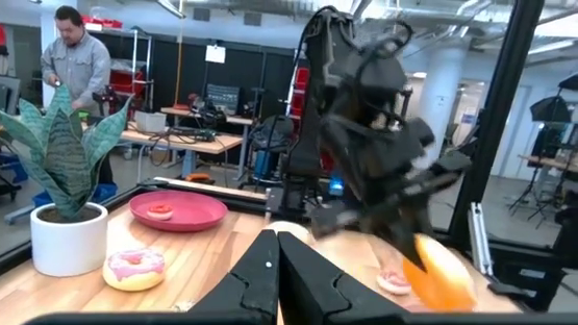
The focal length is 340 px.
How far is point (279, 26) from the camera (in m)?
4.185
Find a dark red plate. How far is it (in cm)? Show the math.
Location: (199, 211)
Edge pixels: (131, 211), (227, 211)
Size in the image = 227 − 131 = 96 px
Actual size ≈ 18.8 cm
Distance = focal length × actual size / size in the image = 340 × 18.8 / 96 = 66.6 cm
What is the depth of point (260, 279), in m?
0.072
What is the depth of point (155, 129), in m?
2.482
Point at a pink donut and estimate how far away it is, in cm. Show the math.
Location: (134, 267)
Edge pixels: (103, 273), (163, 268)
Size in the image = √((163 − 103)² + (273 − 268)²) = 60 px
Actual size ≈ 7.6 cm
Distance = focal length × actual size / size in the image = 340 × 7.6 / 60 = 43.1 cm
